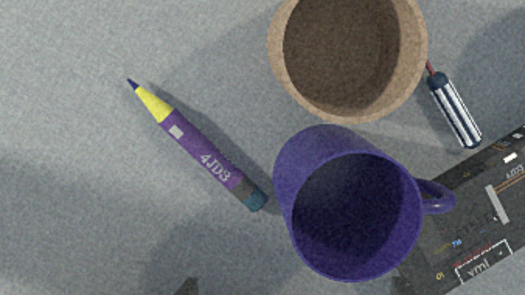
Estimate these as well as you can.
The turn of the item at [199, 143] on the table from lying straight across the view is 45 deg.
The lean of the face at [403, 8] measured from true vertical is 2 deg.
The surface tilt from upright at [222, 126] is 90 deg.
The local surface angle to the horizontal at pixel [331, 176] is 0 deg.
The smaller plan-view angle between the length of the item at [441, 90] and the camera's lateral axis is 56 deg.
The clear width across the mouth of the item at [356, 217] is 8.0 cm.
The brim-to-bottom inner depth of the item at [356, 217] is 9.4 cm.
